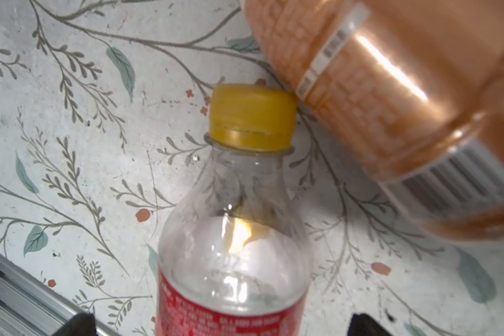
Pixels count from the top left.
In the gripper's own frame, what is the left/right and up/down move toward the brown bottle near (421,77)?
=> right by 41 millimeters; up by 78 millimeters
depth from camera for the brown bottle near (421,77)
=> roughly 56 millimeters
